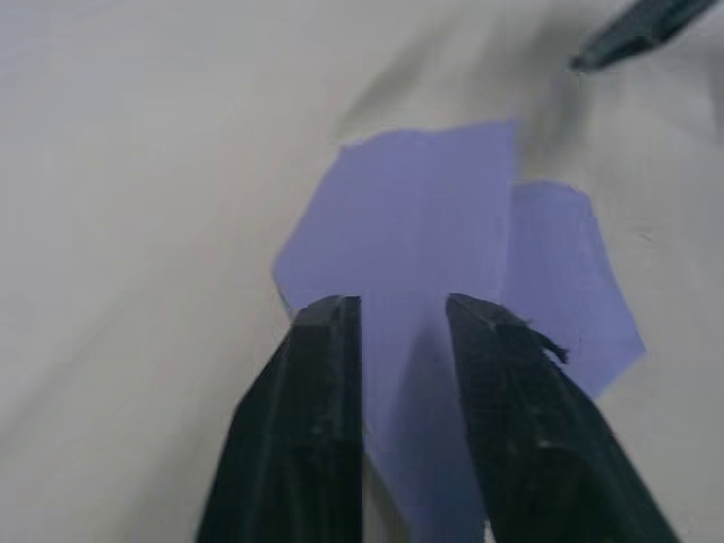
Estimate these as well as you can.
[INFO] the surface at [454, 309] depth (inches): 3.7
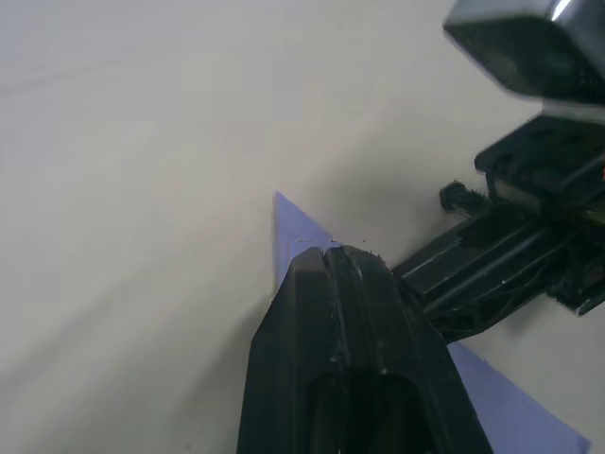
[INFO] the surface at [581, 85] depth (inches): 3.8
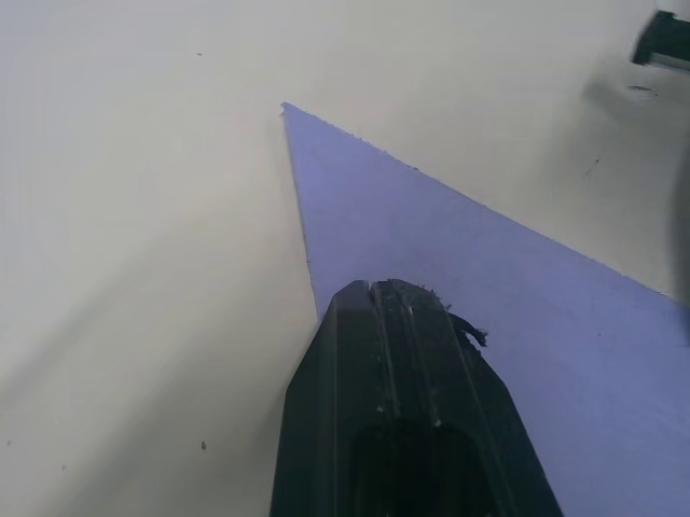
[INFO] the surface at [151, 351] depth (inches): 3.6
